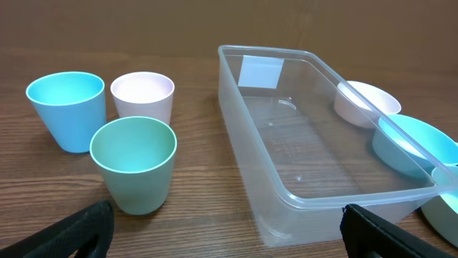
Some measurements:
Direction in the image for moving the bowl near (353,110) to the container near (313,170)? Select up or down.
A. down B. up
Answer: A.
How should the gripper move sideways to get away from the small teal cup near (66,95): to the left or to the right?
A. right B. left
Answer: A.
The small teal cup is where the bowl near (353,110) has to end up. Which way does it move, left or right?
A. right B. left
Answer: B.
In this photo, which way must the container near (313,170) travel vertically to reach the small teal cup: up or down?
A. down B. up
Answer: B.
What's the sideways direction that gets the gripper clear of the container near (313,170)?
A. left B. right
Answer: A.
